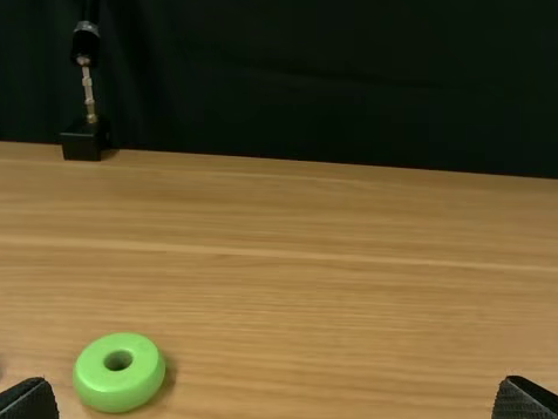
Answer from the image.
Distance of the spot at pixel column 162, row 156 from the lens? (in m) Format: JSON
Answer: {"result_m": 0.598}
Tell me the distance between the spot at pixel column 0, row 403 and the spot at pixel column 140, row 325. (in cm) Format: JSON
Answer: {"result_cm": 25.7}
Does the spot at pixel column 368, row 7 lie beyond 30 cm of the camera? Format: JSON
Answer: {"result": true}
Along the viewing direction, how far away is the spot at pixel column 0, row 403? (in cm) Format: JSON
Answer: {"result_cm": 7.6}
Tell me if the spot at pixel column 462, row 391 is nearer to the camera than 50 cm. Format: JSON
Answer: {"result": true}
